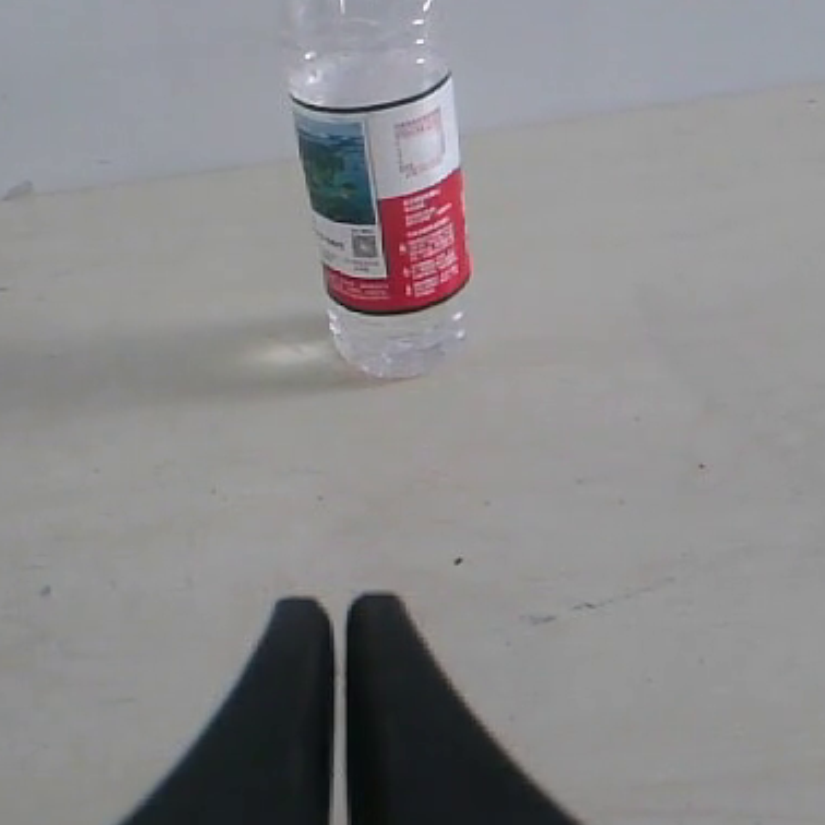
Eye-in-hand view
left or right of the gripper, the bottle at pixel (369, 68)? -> The answer is right.
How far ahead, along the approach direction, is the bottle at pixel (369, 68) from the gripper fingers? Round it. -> 0.31 meters along the approach axis.
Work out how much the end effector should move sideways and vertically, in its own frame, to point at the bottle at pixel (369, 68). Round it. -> Move the gripper 0.01 meters right and 0.04 meters up.
